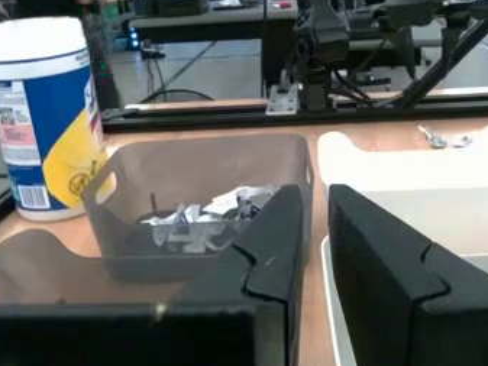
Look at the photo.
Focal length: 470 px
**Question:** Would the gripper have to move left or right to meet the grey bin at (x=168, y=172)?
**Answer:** left

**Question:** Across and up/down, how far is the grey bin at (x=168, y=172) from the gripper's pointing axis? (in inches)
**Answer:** left 4.4 inches, down 6.3 inches

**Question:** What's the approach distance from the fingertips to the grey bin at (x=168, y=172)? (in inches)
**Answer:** 13.2 inches

